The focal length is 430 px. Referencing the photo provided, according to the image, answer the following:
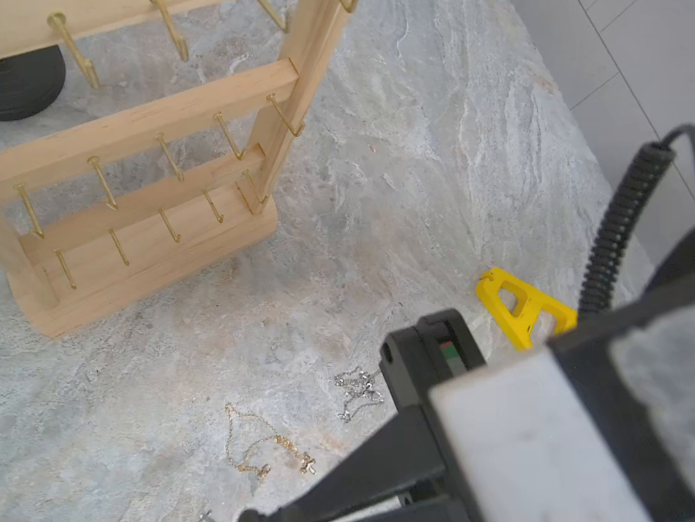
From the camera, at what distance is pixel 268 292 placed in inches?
16.30

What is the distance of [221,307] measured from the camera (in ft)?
1.280

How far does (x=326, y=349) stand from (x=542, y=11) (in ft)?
1.982

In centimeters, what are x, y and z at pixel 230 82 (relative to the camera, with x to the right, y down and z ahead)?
(-7.2, -10.1, 25.5)

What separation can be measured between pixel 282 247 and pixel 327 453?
18.9 cm

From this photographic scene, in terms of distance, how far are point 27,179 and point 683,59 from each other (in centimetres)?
72.1

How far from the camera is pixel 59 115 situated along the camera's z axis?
38.1cm

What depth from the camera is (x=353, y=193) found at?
1.606ft

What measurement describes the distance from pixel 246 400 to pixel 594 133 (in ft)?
2.034

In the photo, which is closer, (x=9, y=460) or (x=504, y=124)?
(x=9, y=460)

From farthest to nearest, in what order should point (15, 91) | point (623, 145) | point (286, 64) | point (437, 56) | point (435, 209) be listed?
point (623, 145) → point (437, 56) → point (435, 209) → point (15, 91) → point (286, 64)

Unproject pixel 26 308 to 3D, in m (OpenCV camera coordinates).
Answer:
(-0.265, 0.037, 0.313)

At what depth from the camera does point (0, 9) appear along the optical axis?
0.421 feet

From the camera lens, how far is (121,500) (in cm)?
31.1

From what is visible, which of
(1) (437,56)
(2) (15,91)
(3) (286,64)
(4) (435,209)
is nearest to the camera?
(3) (286,64)

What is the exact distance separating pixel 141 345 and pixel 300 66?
0.821ft

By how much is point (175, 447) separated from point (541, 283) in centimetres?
44.5

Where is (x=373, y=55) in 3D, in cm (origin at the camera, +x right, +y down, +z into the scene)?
(2.7, -24.2, 56.7)

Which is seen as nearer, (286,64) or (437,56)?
(286,64)

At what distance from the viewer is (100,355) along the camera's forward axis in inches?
13.18

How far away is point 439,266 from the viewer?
1.658 feet

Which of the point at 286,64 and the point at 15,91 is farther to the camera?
the point at 15,91

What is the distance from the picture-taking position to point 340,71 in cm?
53.6
